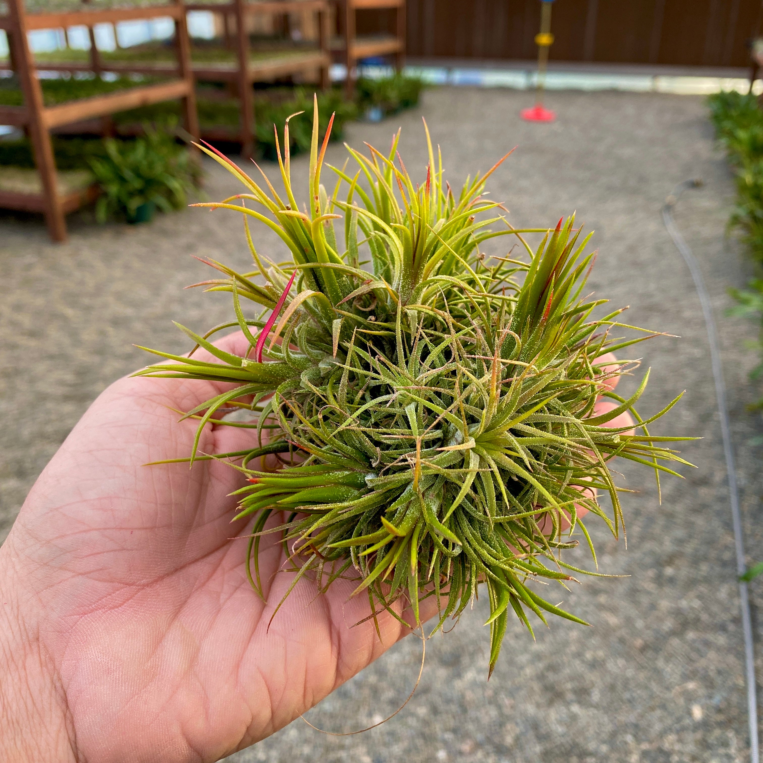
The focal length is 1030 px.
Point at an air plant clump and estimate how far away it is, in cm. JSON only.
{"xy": [416, 390], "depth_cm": 27.0}
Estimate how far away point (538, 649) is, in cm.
36.3
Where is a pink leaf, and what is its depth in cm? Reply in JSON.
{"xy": [272, 320], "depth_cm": 26.6}
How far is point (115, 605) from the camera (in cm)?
28.5
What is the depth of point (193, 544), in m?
0.29
